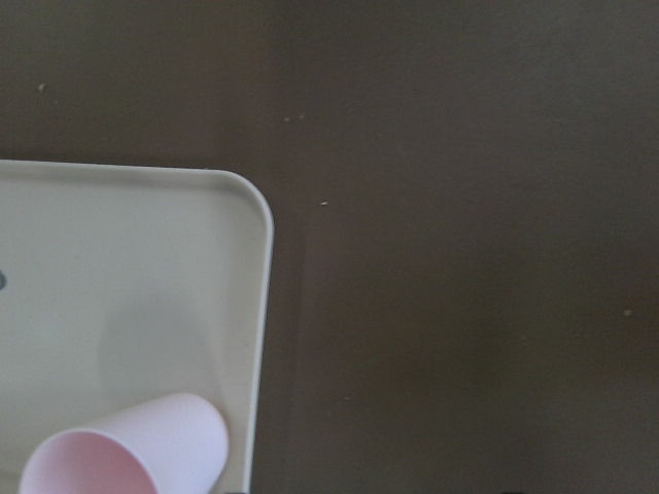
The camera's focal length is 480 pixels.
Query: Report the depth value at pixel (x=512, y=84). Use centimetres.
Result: about 24.0 centimetres
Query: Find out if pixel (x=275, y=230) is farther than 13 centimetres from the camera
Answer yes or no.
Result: yes
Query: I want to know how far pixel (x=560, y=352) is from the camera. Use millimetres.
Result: about 237 millimetres
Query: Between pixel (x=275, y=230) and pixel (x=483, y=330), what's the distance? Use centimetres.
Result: about 12.5 centimetres
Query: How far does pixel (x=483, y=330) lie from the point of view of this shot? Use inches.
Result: about 9.7 inches
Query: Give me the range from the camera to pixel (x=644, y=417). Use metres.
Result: about 0.229 metres
